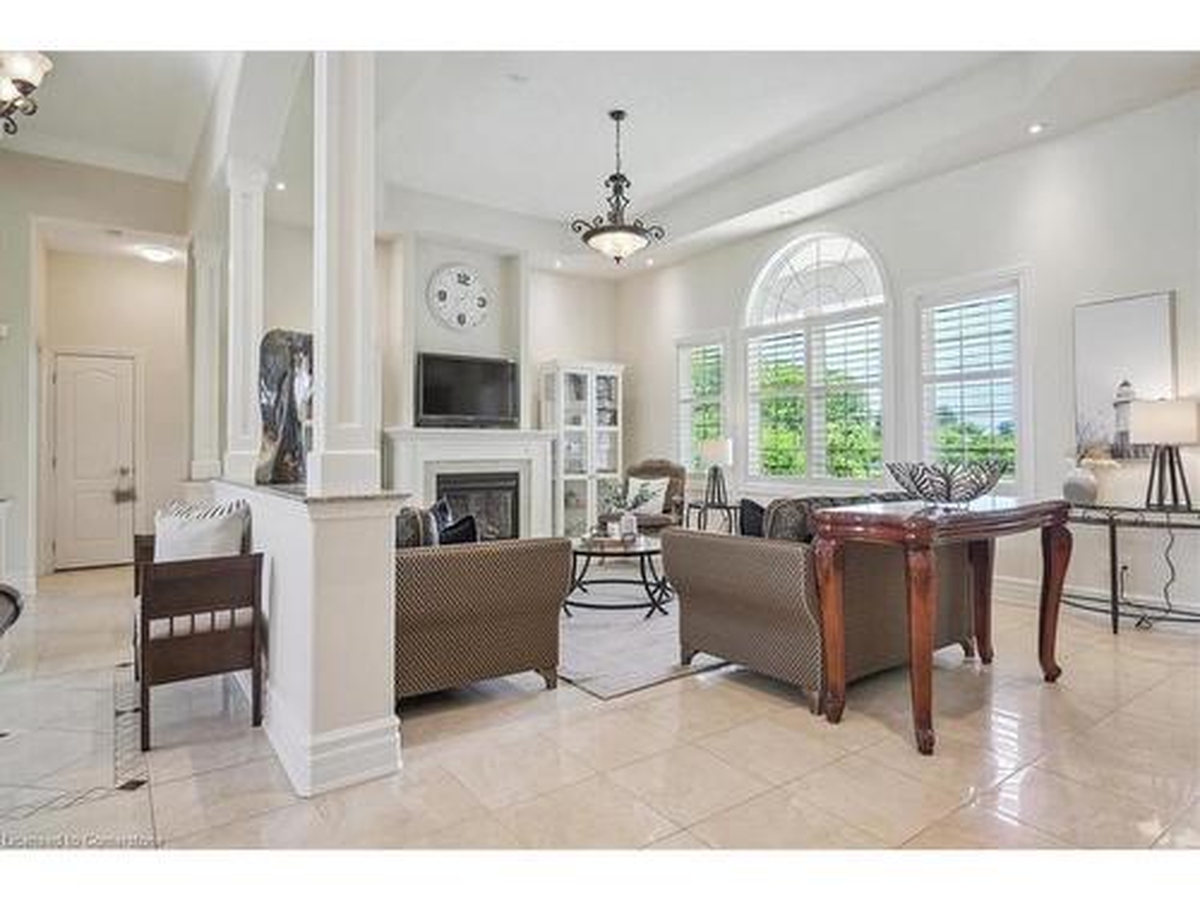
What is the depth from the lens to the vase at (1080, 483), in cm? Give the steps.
Edges: (1080, 466), (1080, 505)
Physical size across the view ≈ 23.7 cm
Size in the image = 505 − 466 = 39 px
Focal length ≈ 710 px
Depth = focal length × physical size / size in the image = 710 × 23.7 / 39 = 431.5 cm
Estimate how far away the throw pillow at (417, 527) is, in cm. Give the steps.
Edges: (415, 506), (415, 547)
Physical size across the view ≈ 17.9 cm
Size in the image = 547 − 506 = 41 px
Depth = focal length × physical size / size in the image = 710 × 17.9 / 41 = 310.0 cm
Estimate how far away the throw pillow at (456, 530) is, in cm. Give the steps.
Edges: (439, 533), (478, 533)
Physical size across the view ≈ 18.4 cm
Size in the image = 478 − 439 = 39 px
Depth = focal length × physical size / size in the image = 710 × 18.4 / 39 = 335.0 cm
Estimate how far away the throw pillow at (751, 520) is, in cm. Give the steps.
Edges: (751, 499), (751, 536)
Physical size across the view ≈ 17.7 cm
Size in the image = 536 − 499 = 37 px
Depth = focal length × physical size / size in the image = 710 × 17.7 / 37 = 339.6 cm
